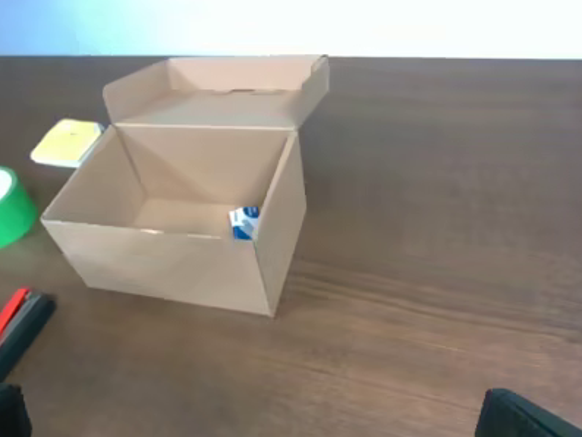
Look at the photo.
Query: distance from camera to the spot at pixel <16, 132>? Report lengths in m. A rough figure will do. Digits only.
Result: 0.68
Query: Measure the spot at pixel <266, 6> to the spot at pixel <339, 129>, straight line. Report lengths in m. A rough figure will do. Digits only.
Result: 0.25
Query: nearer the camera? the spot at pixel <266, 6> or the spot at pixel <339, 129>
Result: spot at pixel <339, 129>
